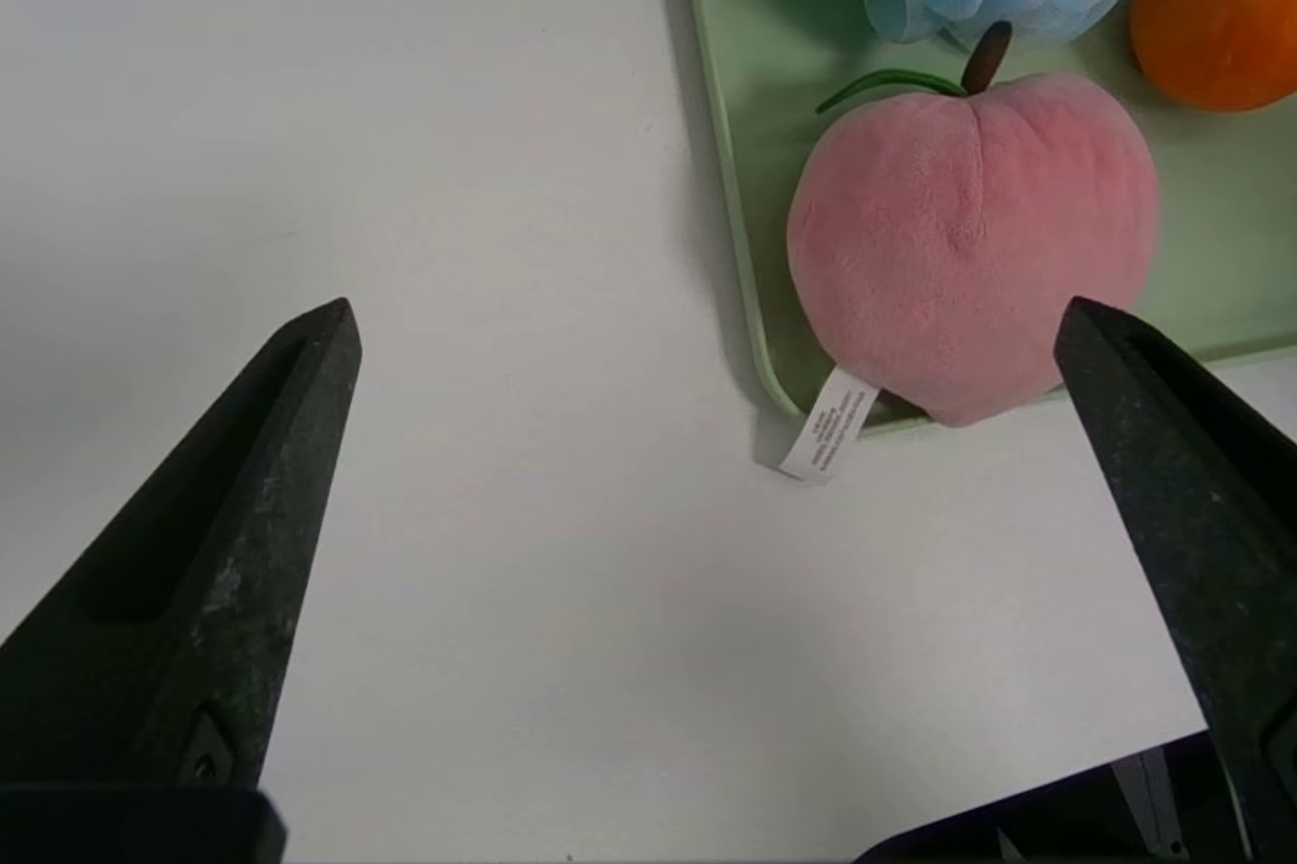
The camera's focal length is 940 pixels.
**Question:** gripper aperture needed for the peach, in meters? Format: JSON
**Answer:** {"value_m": 0.111}

